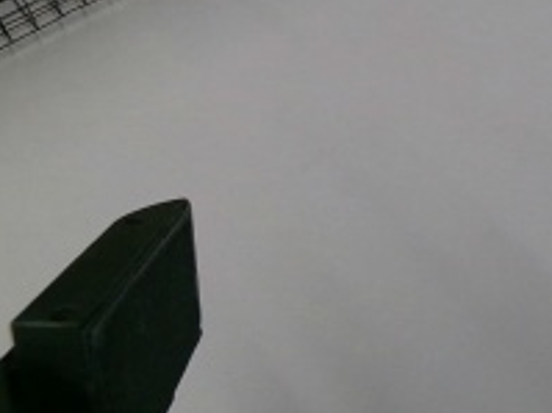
Is it more than 60 cm from the camera to the surface at (34, 248)? Format: JSON

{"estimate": false}

Is it more than 20 cm from the camera to the surface at (145, 322)? Format: JSON

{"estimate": false}

Is it more than 44 cm from the camera to the surface at (395, 173)? Format: JSON

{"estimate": false}

Is it more than 40 cm from the camera to the surface at (253, 361)? Format: JSON

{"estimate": false}

Is it more than 59 cm from the camera to the surface at (550, 117)? Format: JSON

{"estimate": false}

Is it more than 20 cm from the camera to the surface at (148, 289)? Format: JSON

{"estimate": false}

distance camera the surface at (445, 314)
Measure in cm. Format: JSON

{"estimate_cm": 20.4}

